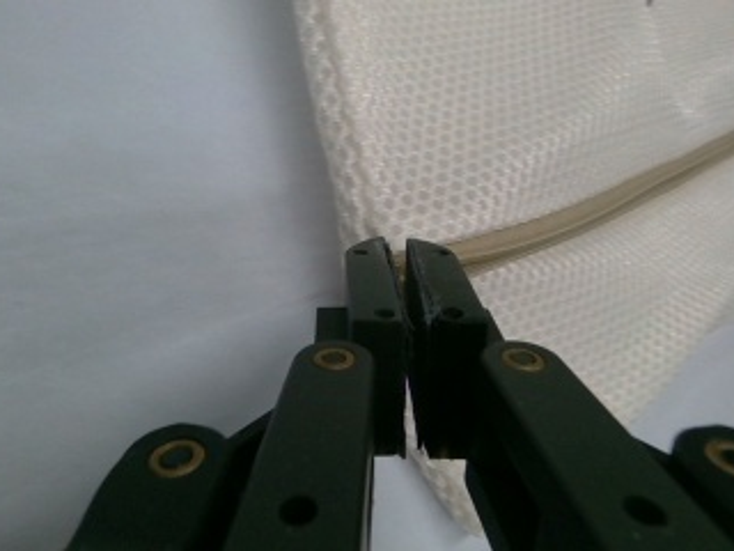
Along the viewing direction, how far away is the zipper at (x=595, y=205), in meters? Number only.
0.221
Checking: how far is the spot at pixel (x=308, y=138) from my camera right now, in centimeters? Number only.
14.7
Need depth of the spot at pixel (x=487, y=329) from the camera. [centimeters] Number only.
8.2
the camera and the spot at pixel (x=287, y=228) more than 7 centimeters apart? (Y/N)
Y
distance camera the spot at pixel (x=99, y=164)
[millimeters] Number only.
118
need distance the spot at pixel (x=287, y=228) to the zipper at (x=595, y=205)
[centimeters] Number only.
14.7
